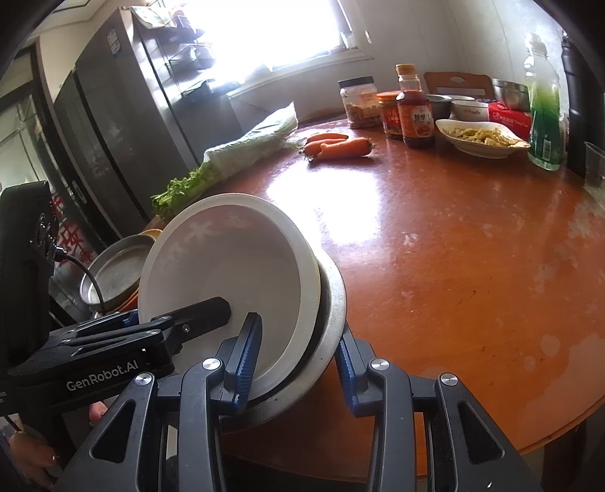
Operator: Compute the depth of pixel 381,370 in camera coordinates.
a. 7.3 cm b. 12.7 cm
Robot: a
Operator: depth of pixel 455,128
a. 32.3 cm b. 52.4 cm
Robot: a
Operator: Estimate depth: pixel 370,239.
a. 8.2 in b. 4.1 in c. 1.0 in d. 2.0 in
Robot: a
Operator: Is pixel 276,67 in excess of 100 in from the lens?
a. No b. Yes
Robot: a
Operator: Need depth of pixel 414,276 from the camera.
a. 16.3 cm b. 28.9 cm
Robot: a
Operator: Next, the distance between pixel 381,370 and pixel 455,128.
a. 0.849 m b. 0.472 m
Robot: b
